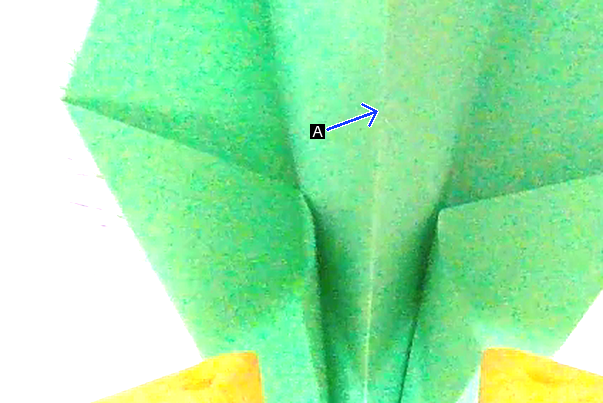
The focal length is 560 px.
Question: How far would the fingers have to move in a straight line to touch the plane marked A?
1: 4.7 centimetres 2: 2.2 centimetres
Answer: 1

